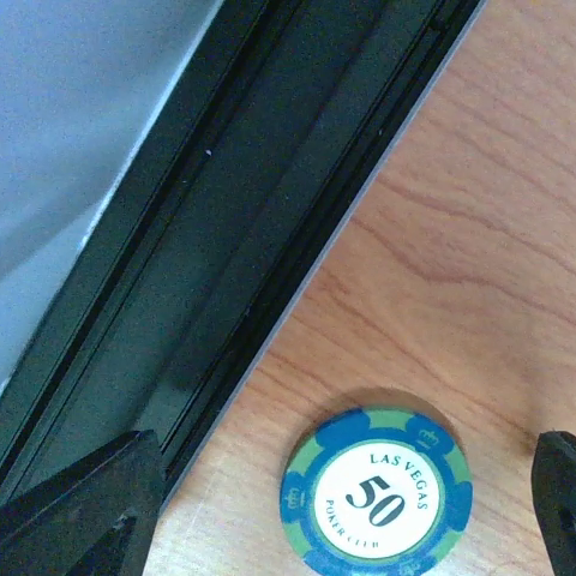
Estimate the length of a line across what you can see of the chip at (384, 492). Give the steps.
Real size ≈ 3.9 cm
Endpoints: (281, 492), (472, 492)
Apparent size = 472 - 281 = 191 px
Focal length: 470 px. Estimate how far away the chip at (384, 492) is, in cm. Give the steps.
Depth = focal length * real size / apparent size = 470 * 3.9 / 191 = 9.6 cm
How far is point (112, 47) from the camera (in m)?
0.092
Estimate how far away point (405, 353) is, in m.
0.093
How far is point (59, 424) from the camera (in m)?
0.138
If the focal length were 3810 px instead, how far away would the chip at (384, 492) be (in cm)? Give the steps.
Depth = focal length * real size / apparent size = 3810 * 3.9 / 191 = 77.8 cm
